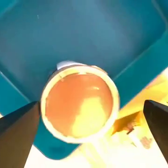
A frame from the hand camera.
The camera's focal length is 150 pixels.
How far off is the small round can @ (80, 109) from the fingertips in each gripper direction, in centimetres? Leave out the unit. Count left and down and forward as positive.
=> (+1.2, +0.0, -0.1)
Tell me the sideways offset of the teal bin @ (72, 42) relative to the end effector. (in centimetres) Leave out the unit. Positive means left.
=> +2.3
In the direction the gripper is pointing, how far off is the teal bin @ (72, 42), in centimetres? Leave out the unit.
=> 12.3
I'm the arm. In my wrist camera, how far is the teal bin @ (72, 42) above or below where I'm pointing, in centimetres? Leave out the unit. Count down as positive.
=> -3.4
